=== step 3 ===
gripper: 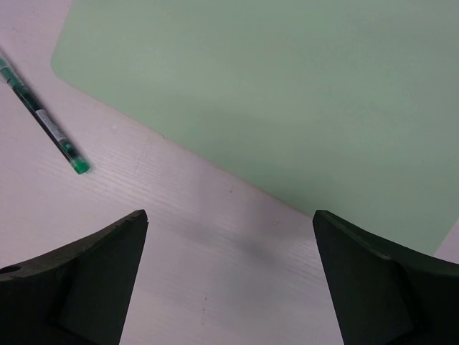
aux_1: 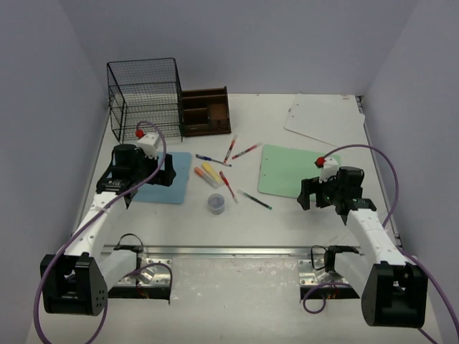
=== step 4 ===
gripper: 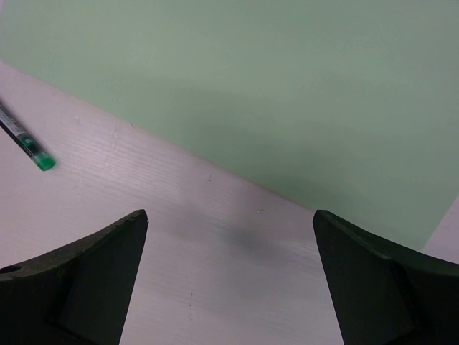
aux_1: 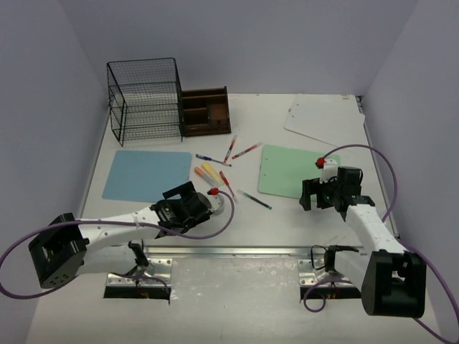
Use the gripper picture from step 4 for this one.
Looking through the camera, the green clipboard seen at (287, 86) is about 0.174 meters away.
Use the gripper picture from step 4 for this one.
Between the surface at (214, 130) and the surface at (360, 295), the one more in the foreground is the surface at (360, 295).
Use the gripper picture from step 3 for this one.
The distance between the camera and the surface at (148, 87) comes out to 0.210 meters.
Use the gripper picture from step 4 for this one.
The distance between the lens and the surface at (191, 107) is 0.183 meters.
